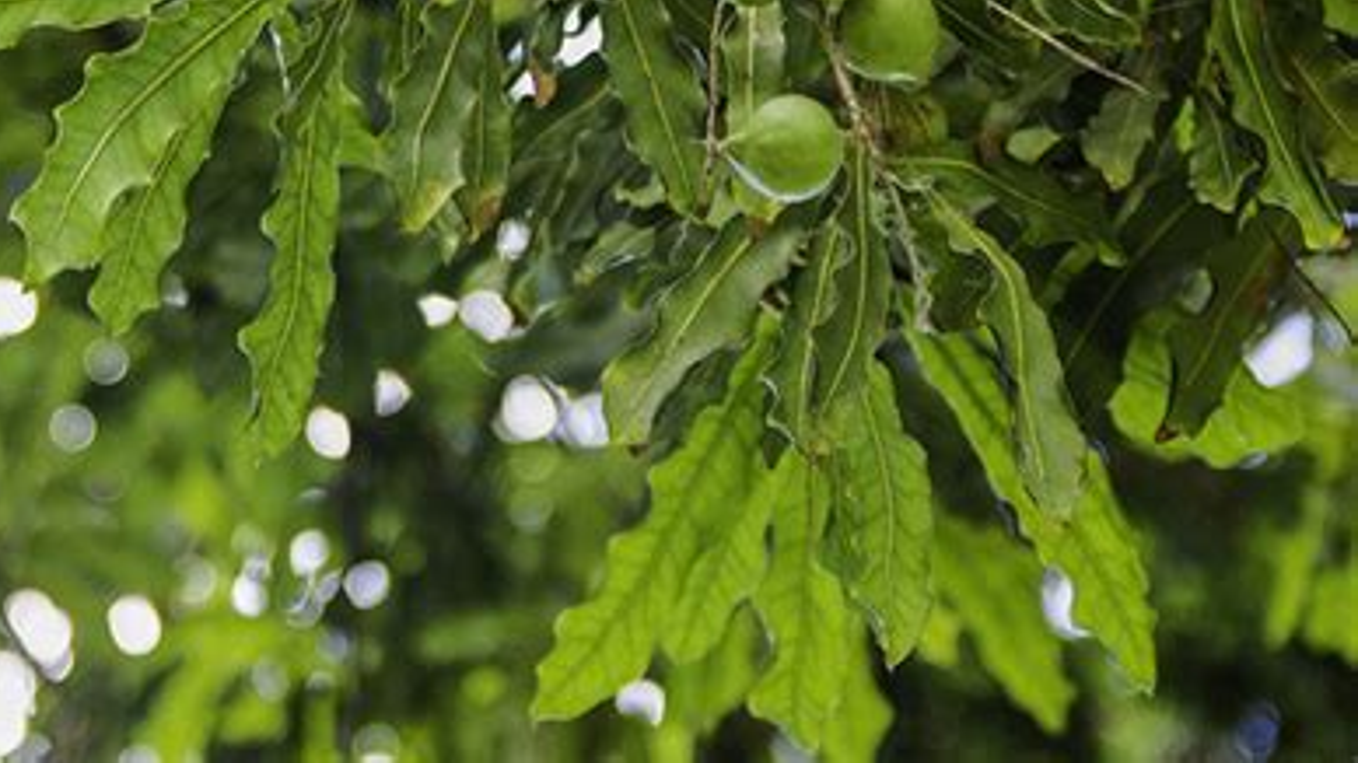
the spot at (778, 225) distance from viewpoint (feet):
3.9
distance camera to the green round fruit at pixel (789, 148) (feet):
3.6
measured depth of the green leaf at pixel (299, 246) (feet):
4.1
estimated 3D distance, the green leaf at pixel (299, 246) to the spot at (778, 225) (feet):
0.5
